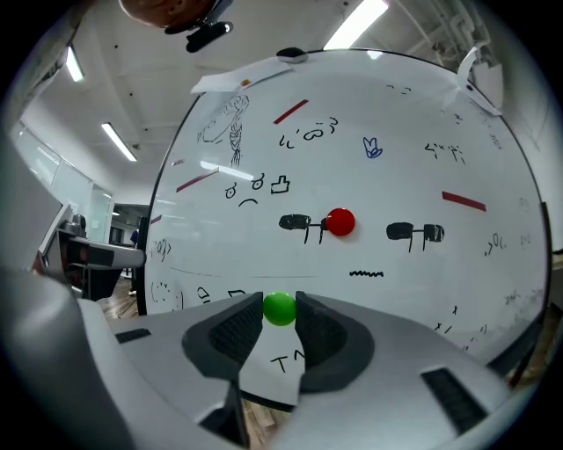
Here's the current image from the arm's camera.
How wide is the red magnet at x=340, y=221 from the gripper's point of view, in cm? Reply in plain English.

The true width of the red magnet at x=340, y=221 is 3.0 centimetres.

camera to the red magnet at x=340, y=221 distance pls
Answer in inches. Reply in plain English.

The camera sees the red magnet at x=340, y=221 at a depth of 5.0 inches.

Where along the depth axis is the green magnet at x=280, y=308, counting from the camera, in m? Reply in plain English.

Relative to the camera, the green magnet at x=280, y=308 sits at a depth of 0.101 metres.

